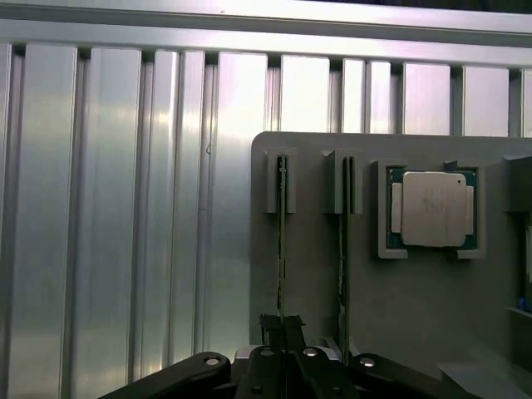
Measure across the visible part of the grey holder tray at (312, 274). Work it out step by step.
True size ≈ 16.9 cm
Edge pixels: (251, 251), (522, 257)
Size in pixels = √((522 − 251)² + (257 − 251)²) = 271 px
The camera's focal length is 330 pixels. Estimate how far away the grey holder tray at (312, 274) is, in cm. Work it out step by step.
Distance from the camera = focal length × true size / size in pixels = 330 × 16.9 / 271 = 20.6 cm
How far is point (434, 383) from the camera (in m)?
0.090
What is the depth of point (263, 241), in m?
0.198
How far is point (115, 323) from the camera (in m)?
0.198
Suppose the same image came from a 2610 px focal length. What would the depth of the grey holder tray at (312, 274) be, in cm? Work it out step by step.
Distance from the camera = focal length × true size / size in pixels = 2610 × 16.9 / 271 = 162.8 cm
